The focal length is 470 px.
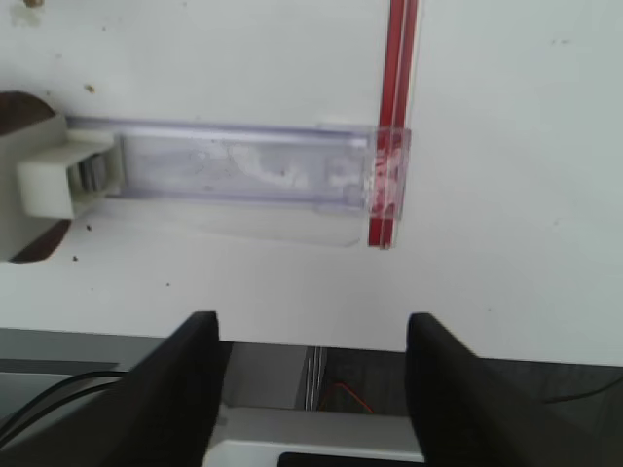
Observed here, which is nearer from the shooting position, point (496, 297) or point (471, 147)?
point (471, 147)

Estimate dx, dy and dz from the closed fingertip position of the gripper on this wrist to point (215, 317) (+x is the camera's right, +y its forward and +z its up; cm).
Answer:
(-2.3, -0.5, 0.9)

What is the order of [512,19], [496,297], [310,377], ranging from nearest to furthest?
1. [512,19]
2. [496,297]
3. [310,377]

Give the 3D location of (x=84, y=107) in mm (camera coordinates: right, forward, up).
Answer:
(-92, 191, 44)

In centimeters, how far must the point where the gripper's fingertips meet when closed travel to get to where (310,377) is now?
65.5

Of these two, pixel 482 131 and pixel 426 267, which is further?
pixel 426 267

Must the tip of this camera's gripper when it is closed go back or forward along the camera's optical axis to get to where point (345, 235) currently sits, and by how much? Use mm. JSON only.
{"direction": "forward", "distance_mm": 89}

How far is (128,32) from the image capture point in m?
0.180

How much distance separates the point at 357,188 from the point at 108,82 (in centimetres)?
10.7

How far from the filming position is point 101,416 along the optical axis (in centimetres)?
7.3

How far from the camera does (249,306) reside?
0.224m

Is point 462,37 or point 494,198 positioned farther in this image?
point 494,198

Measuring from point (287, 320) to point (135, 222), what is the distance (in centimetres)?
8.3

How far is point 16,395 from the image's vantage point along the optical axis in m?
0.433

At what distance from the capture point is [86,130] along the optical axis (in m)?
0.188

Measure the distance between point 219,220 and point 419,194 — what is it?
87 millimetres

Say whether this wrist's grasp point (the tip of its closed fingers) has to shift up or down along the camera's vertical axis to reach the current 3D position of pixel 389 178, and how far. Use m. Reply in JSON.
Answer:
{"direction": "up", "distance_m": 0.050}

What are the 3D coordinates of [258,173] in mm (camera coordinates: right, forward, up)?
(-23, 199, 19)

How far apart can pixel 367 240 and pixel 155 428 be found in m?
0.144

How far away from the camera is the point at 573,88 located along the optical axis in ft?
0.600

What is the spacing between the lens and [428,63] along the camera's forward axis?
0.594 ft

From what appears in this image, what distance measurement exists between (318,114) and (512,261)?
0.107 m

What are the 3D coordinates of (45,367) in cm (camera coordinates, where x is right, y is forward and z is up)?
(-25.7, 45.8, -14.2)

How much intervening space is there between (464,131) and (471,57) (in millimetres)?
28

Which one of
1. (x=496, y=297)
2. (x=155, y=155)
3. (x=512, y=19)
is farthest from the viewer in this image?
(x=496, y=297)

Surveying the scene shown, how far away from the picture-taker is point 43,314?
229 millimetres

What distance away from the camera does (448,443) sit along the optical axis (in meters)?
0.090
